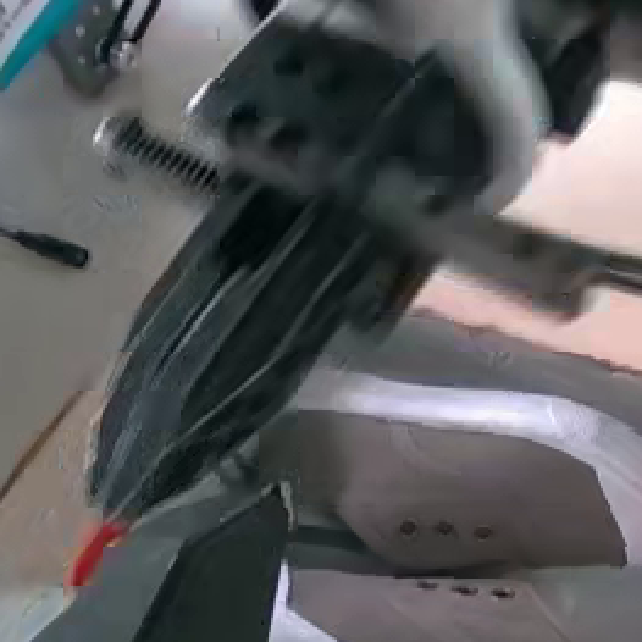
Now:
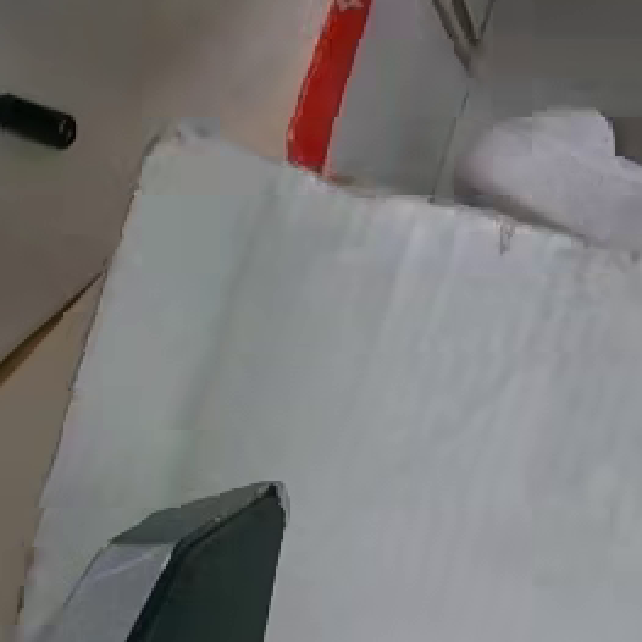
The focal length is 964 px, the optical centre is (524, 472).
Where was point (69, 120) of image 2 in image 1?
[84, 251]
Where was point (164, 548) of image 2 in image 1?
on the gripper
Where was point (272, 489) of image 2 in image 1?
on the gripper
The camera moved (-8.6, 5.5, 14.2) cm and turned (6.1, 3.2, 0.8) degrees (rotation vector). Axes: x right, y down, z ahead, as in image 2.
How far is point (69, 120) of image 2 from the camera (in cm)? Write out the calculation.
In image 1: (84, 251)
Lens distortion: small
Corrected for the turn = (84, 251) rotated by (-6.1, -3.2, -0.8) degrees = (24, 359)
Disparity in y = 359 - 120 = 239 px
Pixels from centre = 359 - 472 = -113 px
Depth = (focal length * move down - pixels from centre * move ahead) / disparity = (964 * 5.5 - (-113) * 14.2) / 239 = (5302 - (-1604.6)) / 239 = 6906.6 / 239 = 28.9 cm
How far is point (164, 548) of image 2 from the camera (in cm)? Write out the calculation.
In image 1: it moves with the camera, so can't triangulate
Estimated depth ~ 7.7 cm
